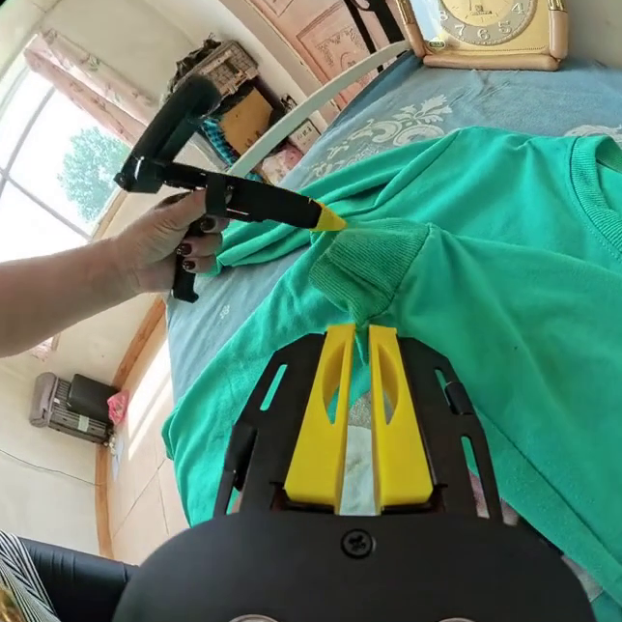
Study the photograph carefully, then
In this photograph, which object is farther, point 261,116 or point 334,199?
point 261,116

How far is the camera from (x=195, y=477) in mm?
315

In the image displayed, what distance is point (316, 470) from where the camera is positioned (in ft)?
0.202

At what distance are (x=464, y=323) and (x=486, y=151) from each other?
0.232m

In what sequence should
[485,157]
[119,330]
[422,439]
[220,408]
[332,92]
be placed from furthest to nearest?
1. [119,330]
2. [332,92]
3. [220,408]
4. [485,157]
5. [422,439]

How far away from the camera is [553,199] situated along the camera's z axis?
0.176 meters

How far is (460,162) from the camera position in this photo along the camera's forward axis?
0.265m

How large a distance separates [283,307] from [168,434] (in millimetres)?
313

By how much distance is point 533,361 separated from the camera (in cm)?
13.8

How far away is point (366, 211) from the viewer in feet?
1.022

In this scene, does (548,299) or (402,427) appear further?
(548,299)

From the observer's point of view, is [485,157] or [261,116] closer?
[485,157]

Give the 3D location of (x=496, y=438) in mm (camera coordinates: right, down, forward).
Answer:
(116, 81, 132)

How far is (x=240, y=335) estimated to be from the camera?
0.361 meters

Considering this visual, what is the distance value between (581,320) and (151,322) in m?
3.633

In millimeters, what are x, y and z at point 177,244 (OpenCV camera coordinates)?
(-112, -55, 212)

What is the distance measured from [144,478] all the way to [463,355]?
2.650 metres

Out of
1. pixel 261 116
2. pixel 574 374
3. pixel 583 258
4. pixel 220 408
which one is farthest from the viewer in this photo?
pixel 261 116

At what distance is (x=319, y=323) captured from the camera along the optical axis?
11.55 inches

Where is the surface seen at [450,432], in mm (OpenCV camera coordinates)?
(39, 35, 65)

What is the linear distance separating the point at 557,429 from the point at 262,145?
68.1cm

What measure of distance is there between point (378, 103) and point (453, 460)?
710 millimetres

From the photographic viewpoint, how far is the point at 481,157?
0.247m
